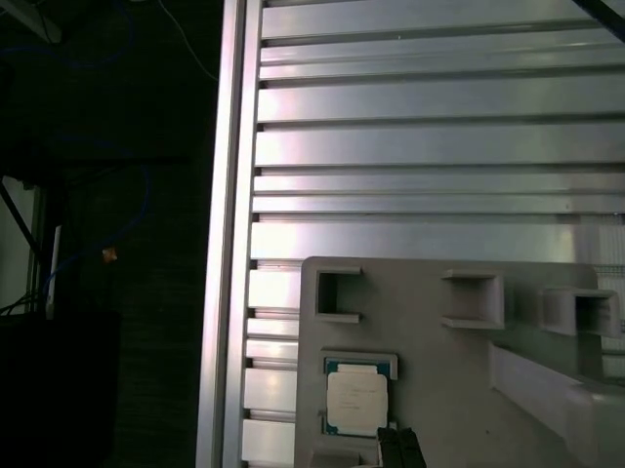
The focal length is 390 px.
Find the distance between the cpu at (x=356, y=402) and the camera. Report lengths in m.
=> 0.277 meters
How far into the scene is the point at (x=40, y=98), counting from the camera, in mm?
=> 1316 millimeters
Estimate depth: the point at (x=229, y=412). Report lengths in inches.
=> 12.2 inches
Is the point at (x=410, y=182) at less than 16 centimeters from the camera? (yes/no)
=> no
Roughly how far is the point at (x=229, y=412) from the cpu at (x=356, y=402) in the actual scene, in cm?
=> 10.6 centimeters
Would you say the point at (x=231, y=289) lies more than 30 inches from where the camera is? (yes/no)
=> no
